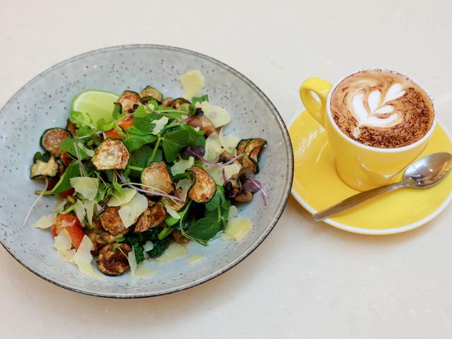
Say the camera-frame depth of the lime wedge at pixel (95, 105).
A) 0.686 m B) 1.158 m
A
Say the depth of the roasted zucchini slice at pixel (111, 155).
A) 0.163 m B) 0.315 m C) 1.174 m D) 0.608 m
D
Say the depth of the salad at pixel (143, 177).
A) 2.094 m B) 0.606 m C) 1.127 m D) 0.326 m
B
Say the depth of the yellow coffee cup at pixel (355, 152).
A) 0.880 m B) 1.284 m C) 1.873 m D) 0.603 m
D
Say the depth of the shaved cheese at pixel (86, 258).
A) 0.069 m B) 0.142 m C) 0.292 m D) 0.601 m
D
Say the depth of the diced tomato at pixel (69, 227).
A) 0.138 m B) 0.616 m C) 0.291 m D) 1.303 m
B
